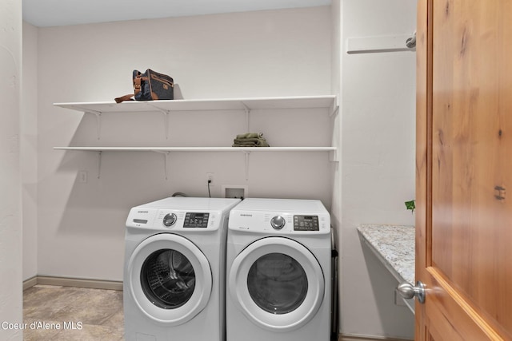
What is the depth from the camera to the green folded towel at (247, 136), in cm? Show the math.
Edges: (236, 136), (263, 134)
Actual size parallel to the image plane ≈ 21.7 cm
Size in pixels = √((263 − 236)² + (136 − 134)²) = 27 px
Focal length ≈ 290 px
Depth = focal length × actual size / size in pixels = 290 × 21.7 / 27 = 233.1 cm
